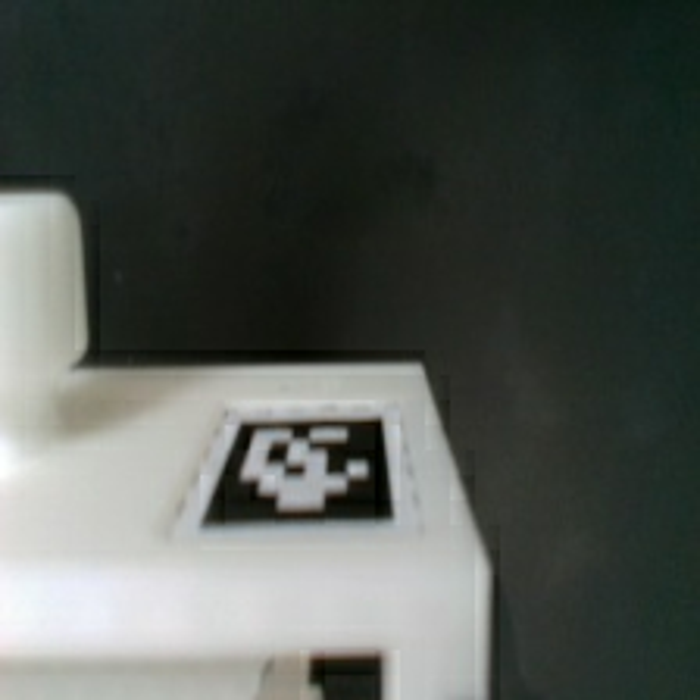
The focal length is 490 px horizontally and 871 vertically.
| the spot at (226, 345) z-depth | 12.6 cm |
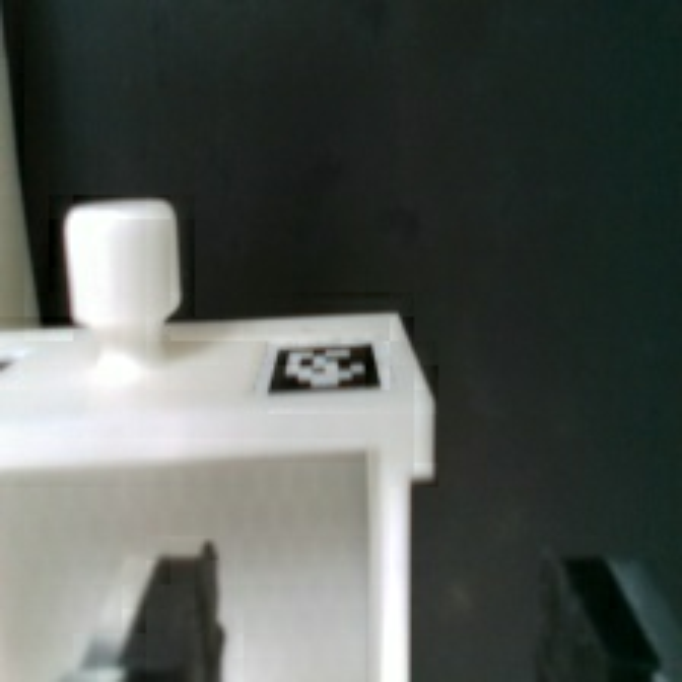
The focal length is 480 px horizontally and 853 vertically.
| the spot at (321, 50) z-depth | 15.0 cm |
